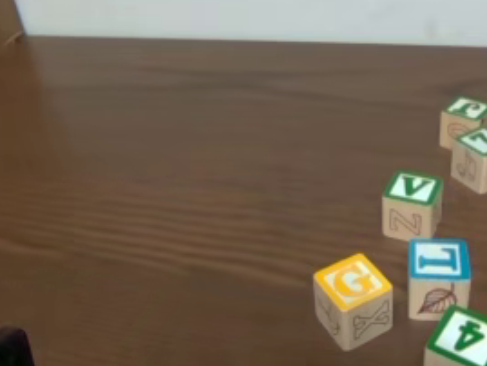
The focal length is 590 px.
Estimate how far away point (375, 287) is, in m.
0.291
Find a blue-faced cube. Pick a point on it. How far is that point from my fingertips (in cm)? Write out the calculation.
Where the fingertips would meet: pixel (304, 362), depth ≈ 9.5 cm
Blue-faced cube: pixel (440, 260), depth ≈ 30.1 cm
Ahead = object depth − fingertip depth = 30.1 − 9.5 = 20.6 cm
Right of the fingertips ≈ 6.8 cm
Down from the fingertips ≈ 2.0 cm
Straight-line distance = √(ahead² + right² + down²) = √(20.6² + 6.8² + 2.0²) = 21.8 cm
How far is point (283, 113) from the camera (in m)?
0.506
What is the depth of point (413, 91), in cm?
52.5
